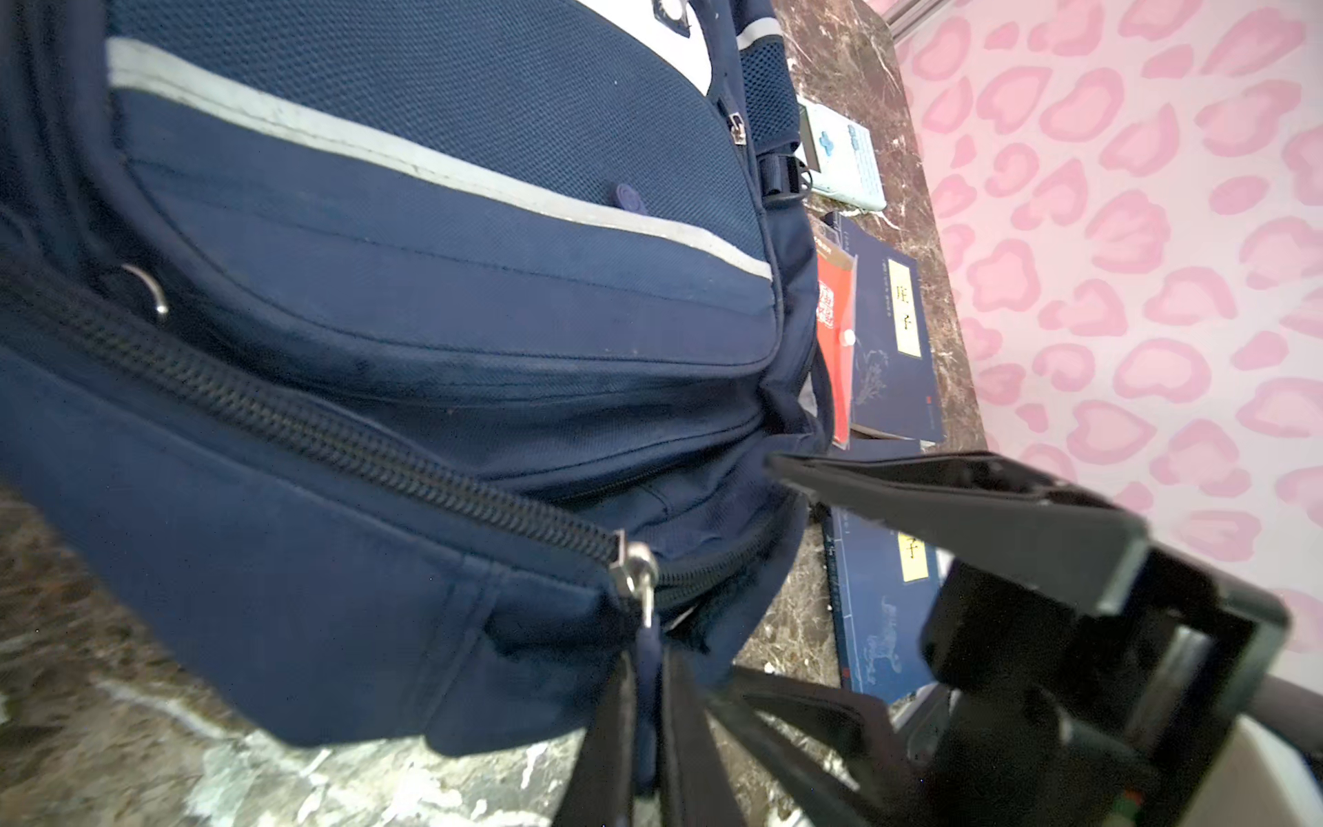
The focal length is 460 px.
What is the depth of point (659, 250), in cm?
17.1
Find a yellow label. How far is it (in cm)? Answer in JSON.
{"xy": [903, 285], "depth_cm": 47.3}
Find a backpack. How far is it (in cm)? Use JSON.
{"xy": [411, 273], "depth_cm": 10.7}
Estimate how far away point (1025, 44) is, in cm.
58.6
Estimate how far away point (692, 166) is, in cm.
20.4
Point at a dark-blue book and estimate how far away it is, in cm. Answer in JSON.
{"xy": [898, 406], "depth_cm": 42.0}
